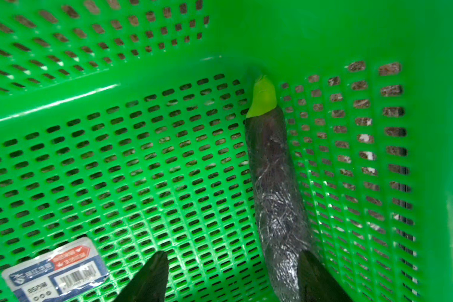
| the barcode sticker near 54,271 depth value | 13.5 cm. |
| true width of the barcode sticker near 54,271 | 3.5 cm. |
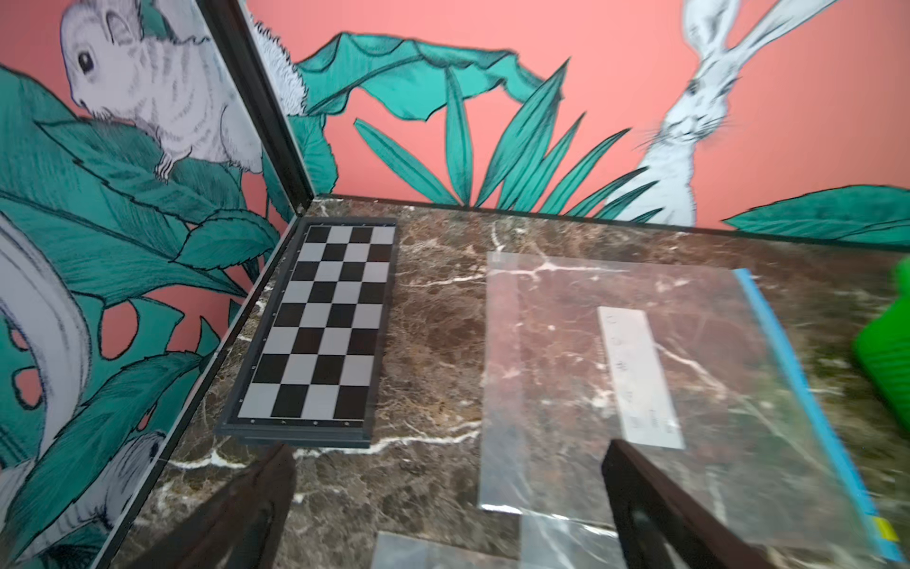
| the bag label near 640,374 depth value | 33.2 cm. |
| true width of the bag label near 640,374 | 5.8 cm. |
